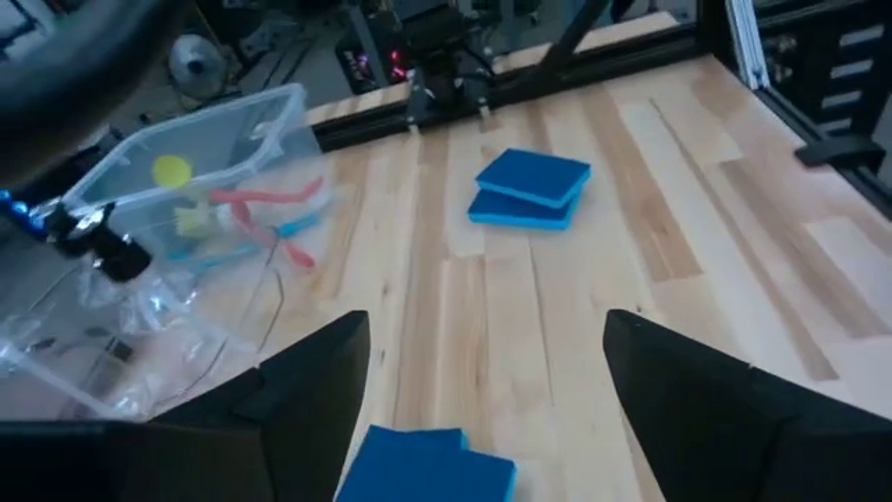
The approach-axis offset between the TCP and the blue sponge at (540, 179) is 37 centimeters.
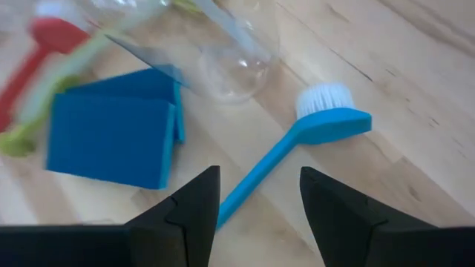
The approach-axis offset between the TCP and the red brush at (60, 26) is 13 centimeters.
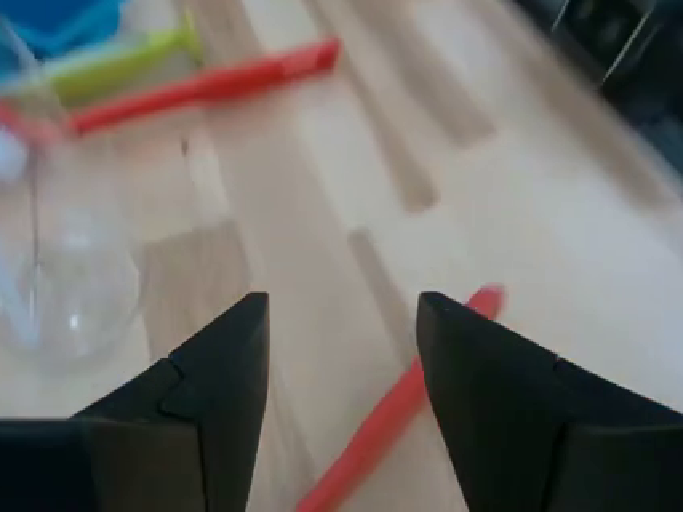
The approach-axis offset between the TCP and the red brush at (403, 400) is 5 centimeters.
